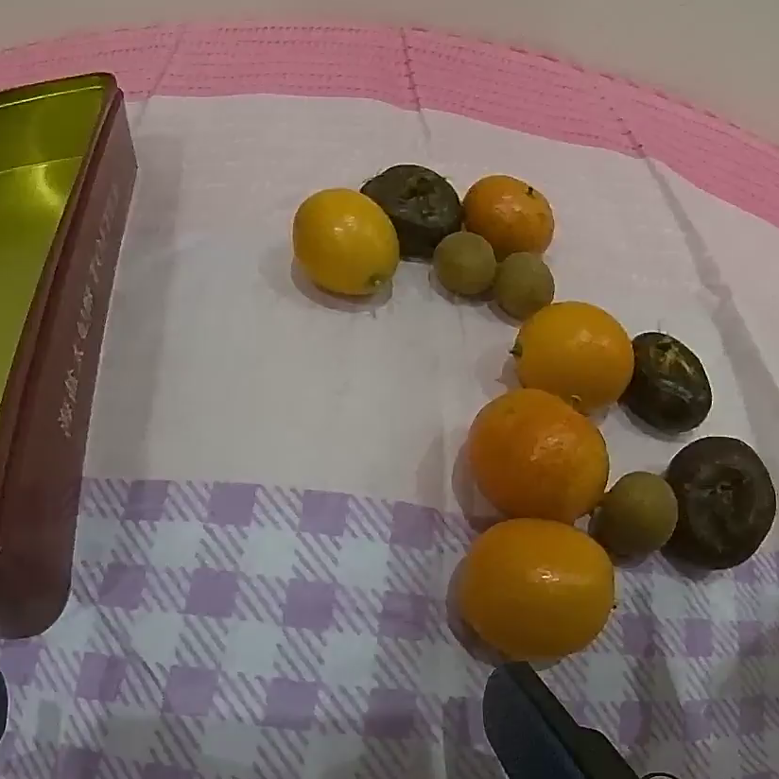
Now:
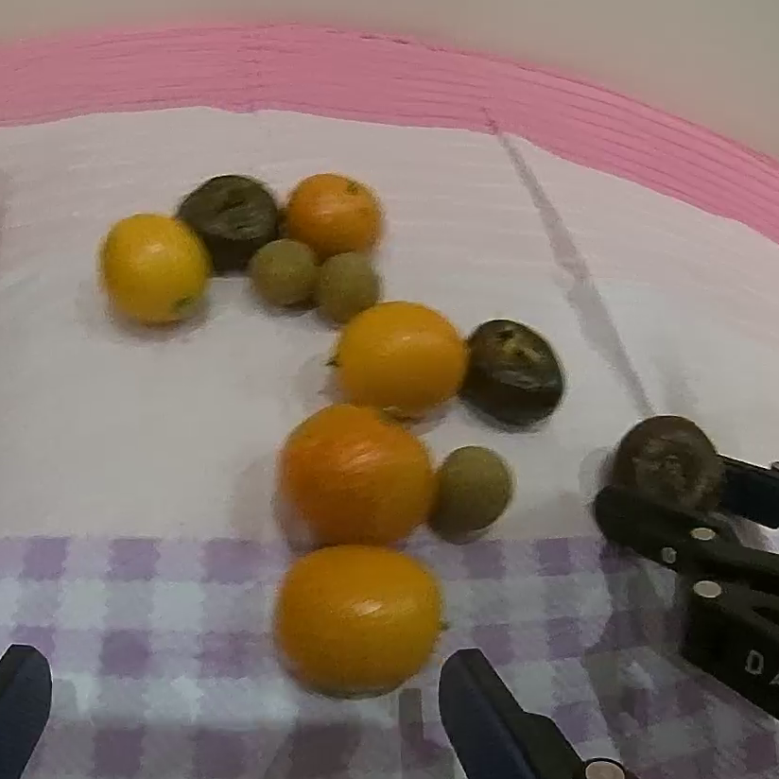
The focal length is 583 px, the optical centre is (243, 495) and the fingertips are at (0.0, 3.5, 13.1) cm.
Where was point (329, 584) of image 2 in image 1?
[521, 551]
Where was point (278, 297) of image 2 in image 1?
[460, 286]
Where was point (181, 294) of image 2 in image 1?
[376, 270]
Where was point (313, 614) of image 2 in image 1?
[505, 578]
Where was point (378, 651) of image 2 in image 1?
[560, 619]
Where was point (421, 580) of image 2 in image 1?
[600, 559]
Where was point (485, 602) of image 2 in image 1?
[636, 594]
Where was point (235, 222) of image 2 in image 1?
[422, 210]
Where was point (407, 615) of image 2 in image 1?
[589, 588]
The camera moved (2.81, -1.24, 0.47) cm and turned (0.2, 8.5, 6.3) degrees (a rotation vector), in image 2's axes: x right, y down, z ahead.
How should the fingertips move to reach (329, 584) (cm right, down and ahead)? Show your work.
In image 1: (521, 551)
Lens distortion: too large to triangulate
Estimated depth ≈ 12.5 cm
Right of the camera = (x - centre x) * depth / focal length = (329 - 243) * 12.5 / 583 = 1.8 cm
Down from the camera = (y - centre y) * depth / focal length = (584 - 495) * 12.5 / 583 = 1.9 cm
From the fingertips = (right, down, depth) - fingertips = (1.8, 1.9, 12.5) - (0.0, 3.5, 13.1) = (1.8, -1.6, -0.6) cm
Between the fingers? maybe
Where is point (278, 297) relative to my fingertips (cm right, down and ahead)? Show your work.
In image 1: (460, 286)
Lens distortion: too large to triangulate
Estimated depth ≈ 19.1 cm
Right of the camera ≈ 1.2 cm
Down from the camera ≈ -6.8 cm
From the fingertips = (right, down, depth) - fingertips = (1.2, -6.8, 19.1) - (0.0, 3.5, 13.1) = (1.2, -10.3, 6.0) cm
Between the fingers? no
